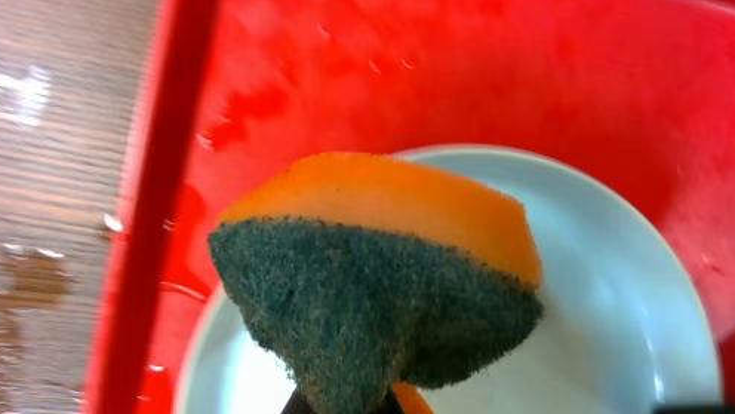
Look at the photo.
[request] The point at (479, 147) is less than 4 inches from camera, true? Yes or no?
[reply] No
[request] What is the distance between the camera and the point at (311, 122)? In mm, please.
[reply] 166 millimetres
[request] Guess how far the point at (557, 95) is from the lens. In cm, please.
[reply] 18.1 centimetres
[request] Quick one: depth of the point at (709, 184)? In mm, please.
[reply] 191 millimetres
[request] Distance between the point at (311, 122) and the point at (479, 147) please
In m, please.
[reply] 0.057 metres
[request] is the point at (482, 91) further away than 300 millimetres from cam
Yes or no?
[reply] No
